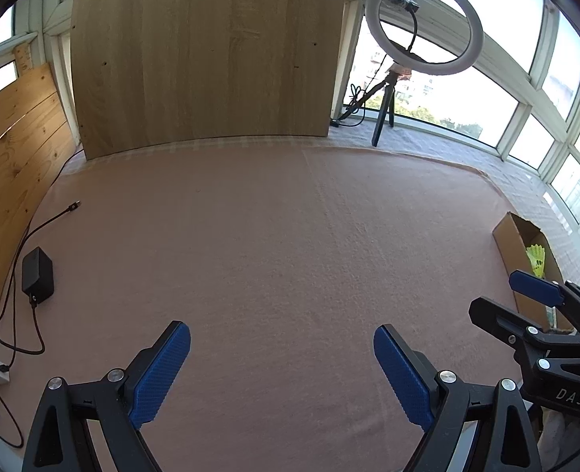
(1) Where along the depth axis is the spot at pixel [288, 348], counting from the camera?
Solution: 22.5 centimetres
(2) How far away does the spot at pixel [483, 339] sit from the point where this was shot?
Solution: 24.5 centimetres
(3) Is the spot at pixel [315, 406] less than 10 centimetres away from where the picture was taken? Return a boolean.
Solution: false
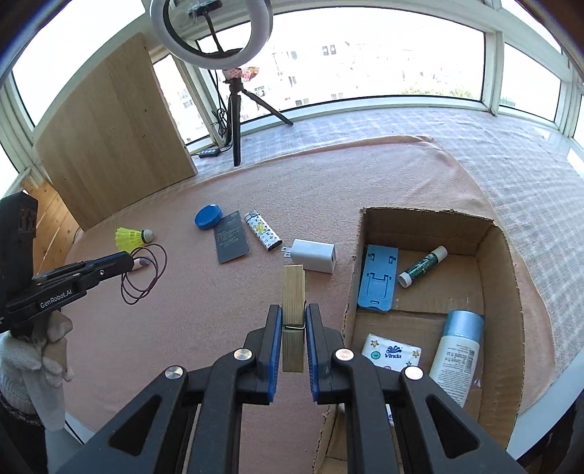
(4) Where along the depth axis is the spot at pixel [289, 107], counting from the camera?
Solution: 52.7 centimetres
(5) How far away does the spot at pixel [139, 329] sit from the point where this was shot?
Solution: 28.0 centimetres
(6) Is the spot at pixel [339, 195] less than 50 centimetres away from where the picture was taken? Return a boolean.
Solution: true
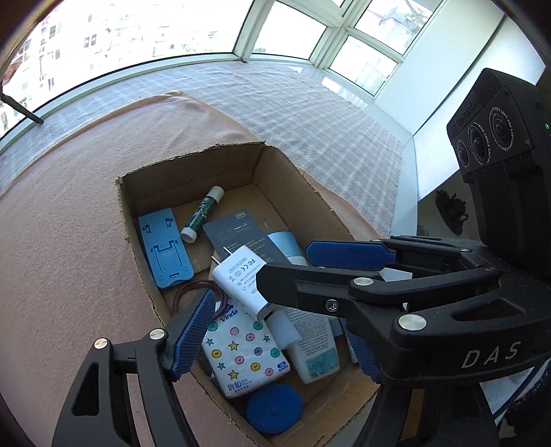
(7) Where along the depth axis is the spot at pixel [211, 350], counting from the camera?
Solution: 13.1 centimetres
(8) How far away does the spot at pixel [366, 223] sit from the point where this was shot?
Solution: 32.1 centimetres
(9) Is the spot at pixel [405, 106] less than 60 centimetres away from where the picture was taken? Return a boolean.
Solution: false
